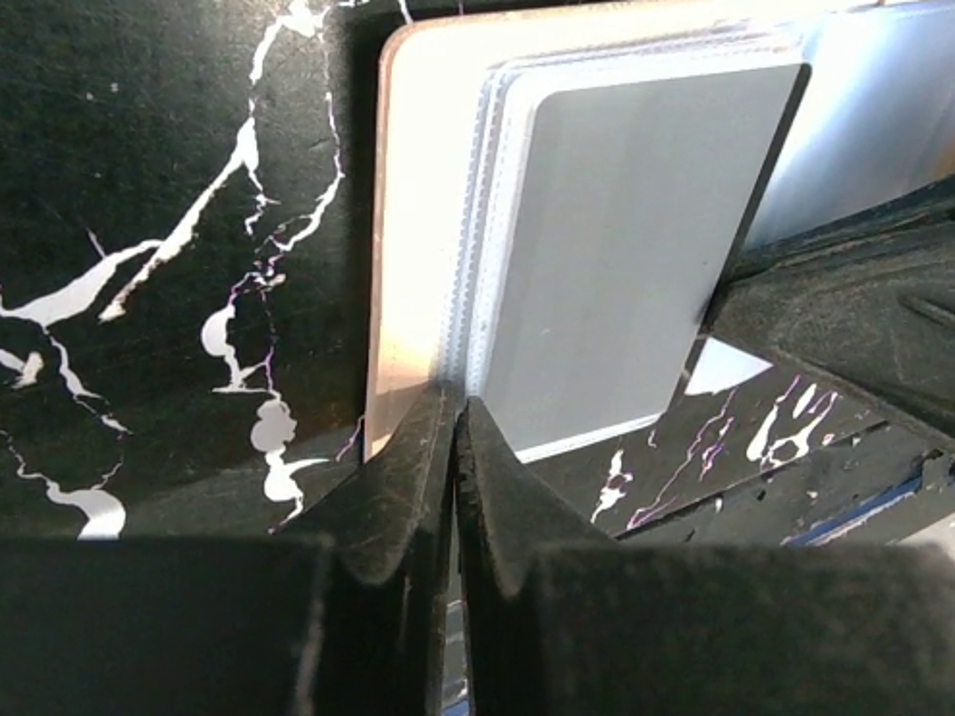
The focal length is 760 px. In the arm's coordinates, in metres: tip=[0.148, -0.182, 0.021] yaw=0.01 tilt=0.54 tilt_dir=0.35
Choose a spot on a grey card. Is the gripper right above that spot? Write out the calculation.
Grey card: pixel (645, 172)
Going straight down, the gripper lands at: (436, 381)
Offset right in the image ≈ 0.033 m
Offset up in the image ≈ 0.047 m
Image right, in the arm's axes = (cos(yaw), sin(yaw)) = (cos(0.01), sin(0.01)) = (1.000, 0.010)
Image up, in the arm's axes = (-sin(yaw), cos(yaw)) = (-0.010, 1.000)
Move = offset right × image right + offset up × image up = 0.033 × (1.000, 0.010) + 0.047 × (-0.010, 1.000) = (0.033, 0.047) m
New position = tip + move = (0.148, -0.182) + (0.033, 0.047) = (0.181, -0.135) m
Length of the move = √(0.033² + 0.047²) = 0.057 m
Lined up (within 0.02 m)? 0.057 ≥ 0.02, so no
